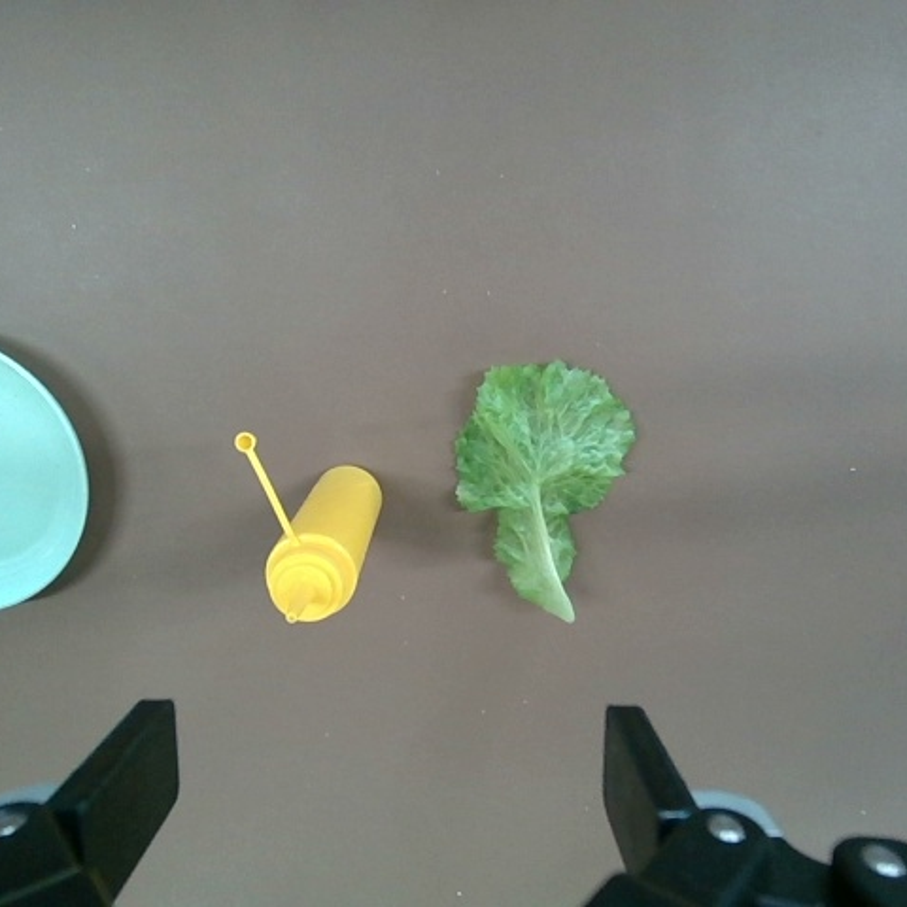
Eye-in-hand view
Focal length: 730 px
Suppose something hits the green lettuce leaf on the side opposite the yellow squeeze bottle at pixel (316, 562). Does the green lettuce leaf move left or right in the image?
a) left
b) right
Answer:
a) left
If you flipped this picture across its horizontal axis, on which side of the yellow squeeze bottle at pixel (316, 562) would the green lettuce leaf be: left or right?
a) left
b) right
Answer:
b) right
